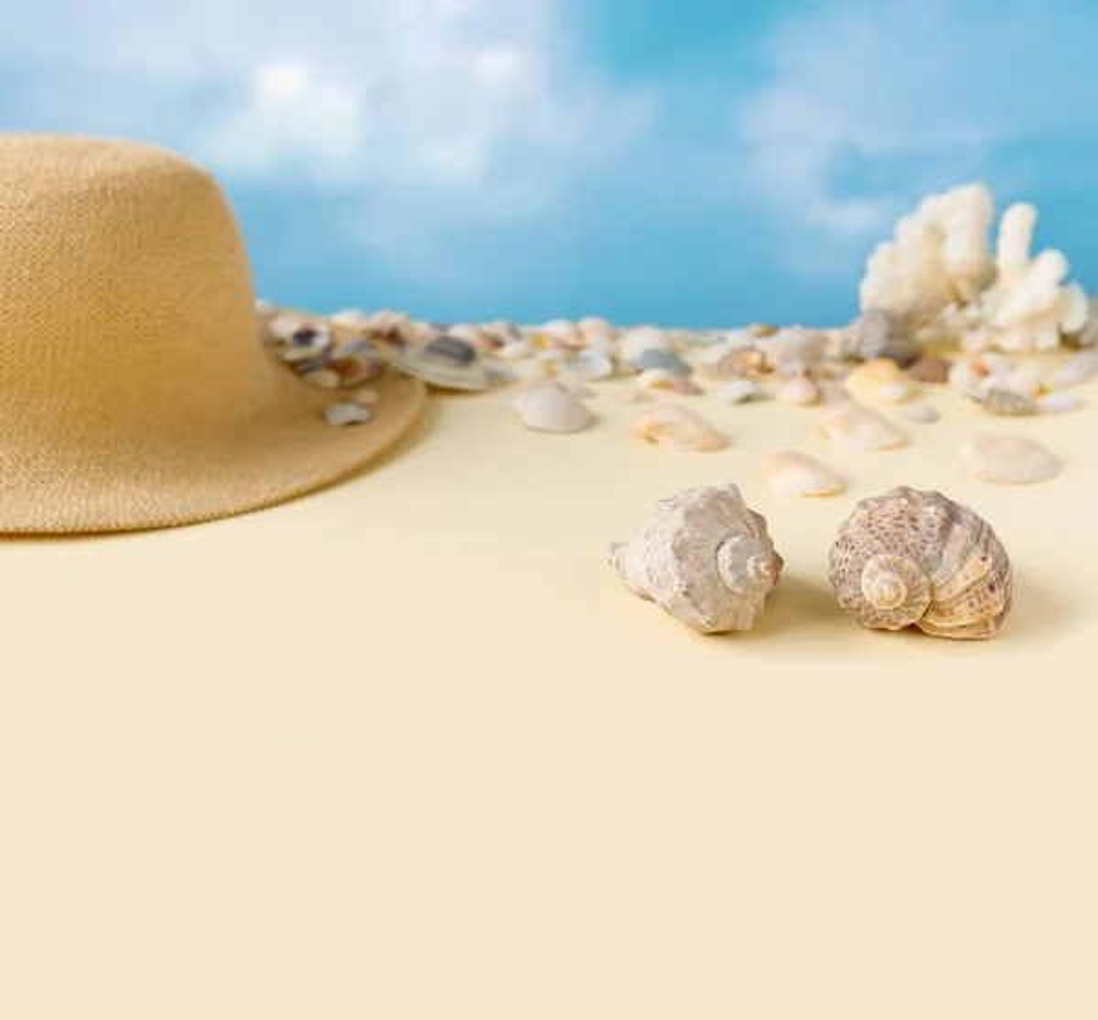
By my estimate, the small white shell at (1009, 460) is 84.8 cm from the camera.
Looking at the white coral and the seashell at (921, 566), the camera sits closer to the seashell.
In the depth comparison of pixel (249, 861) and pixel (63, 649), the closer one is pixel (249, 861).
Comparing pixel (709, 865) with pixel (24, 499), the nearer to the camera is pixel (709, 865).
